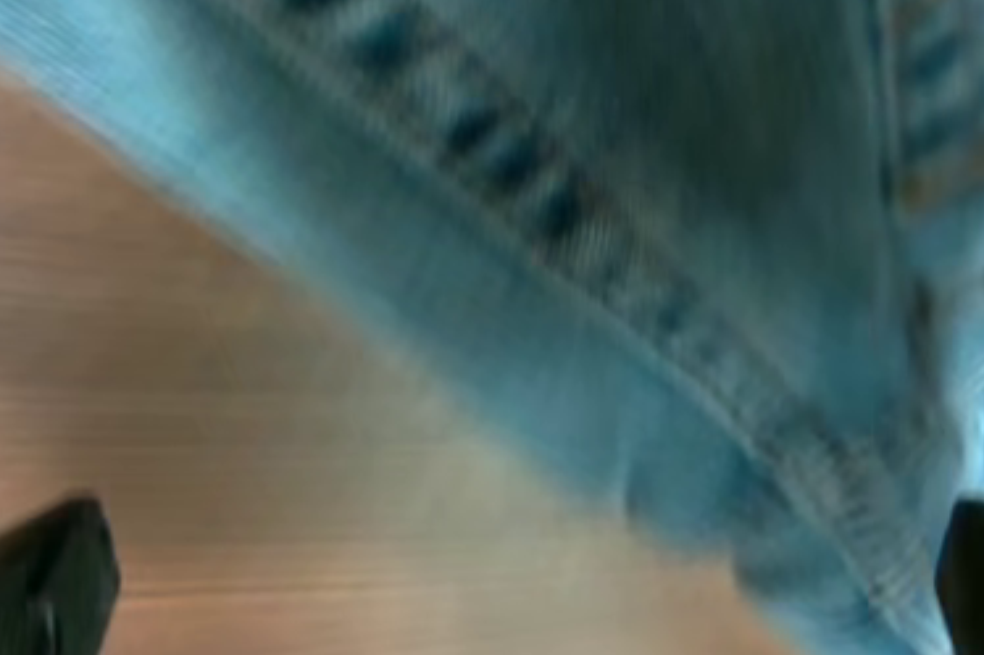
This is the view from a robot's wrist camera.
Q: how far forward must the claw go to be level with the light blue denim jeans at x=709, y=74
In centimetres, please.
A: 5.7 cm
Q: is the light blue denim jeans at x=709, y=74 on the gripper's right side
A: yes
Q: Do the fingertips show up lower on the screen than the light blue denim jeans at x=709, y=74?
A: yes
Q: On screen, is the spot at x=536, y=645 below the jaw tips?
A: yes
